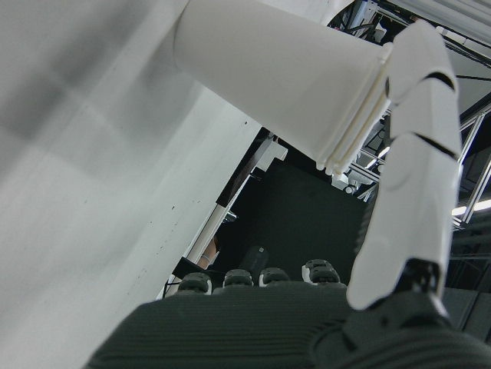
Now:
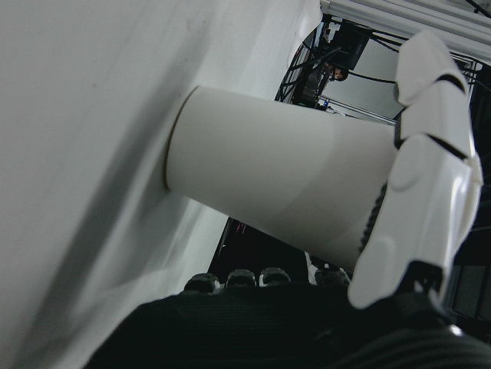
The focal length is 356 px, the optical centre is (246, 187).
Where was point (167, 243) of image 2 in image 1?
[172, 129]
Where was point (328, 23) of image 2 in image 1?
[368, 2]
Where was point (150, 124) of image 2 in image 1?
out of view
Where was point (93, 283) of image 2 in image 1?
[104, 102]
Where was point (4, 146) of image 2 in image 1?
out of view
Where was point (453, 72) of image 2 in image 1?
on the gripper
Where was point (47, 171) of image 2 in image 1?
out of view
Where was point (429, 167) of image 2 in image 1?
moved
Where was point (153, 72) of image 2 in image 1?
out of view
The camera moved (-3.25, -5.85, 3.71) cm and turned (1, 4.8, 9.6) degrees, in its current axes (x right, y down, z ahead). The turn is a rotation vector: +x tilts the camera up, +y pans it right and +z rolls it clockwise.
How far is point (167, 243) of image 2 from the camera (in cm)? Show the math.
Same point in image 1: (172, 129)
Lens distortion: small
With the camera's turn undone = (172, 129) rotated by (-1, -4.8, -9.6) degrees = (132, 150)
Disparity in y = 150 − 243 = -93 px
Pixels from centre = 150 − 187 = -37 px
Depth = (focal length × move down − pixels from centre × move ahead) / disparity = (356 × (-5.85) − (-37) × 3.71) / (-93) = (-2082.6 − (-137.27)) / (-93) = -1945.33 / (-93) = 20.9 cm
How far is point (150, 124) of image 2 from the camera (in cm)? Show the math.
Same point in image 1: out of view, so can't triangulate
Depth ≈ 12.7 cm
